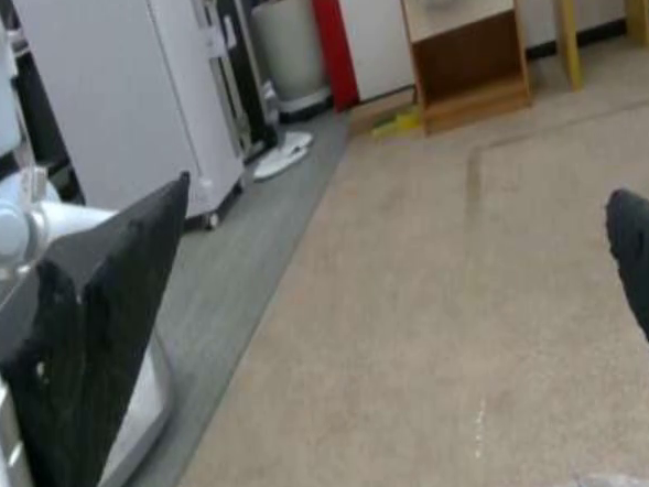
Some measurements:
Measured from the camera, the closer of the surface at (397, 133) and the surface at (483, 461) is the surface at (483, 461).
Relative to the camera, the surface at (365, 65) sits at a depth of 2.6 meters.
Seen from the camera, the surface at (169, 345) lies at a depth of 1.5 meters.
The range from the camera to the surface at (466, 55) is 2.2 meters.
The depth of the surface at (345, 479) is 0.9 meters.
As the crow flies, the surface at (466, 55) to the surface at (169, 345) is 1.4 meters.
The camera sees the surface at (395, 379) at a depth of 1.1 meters.
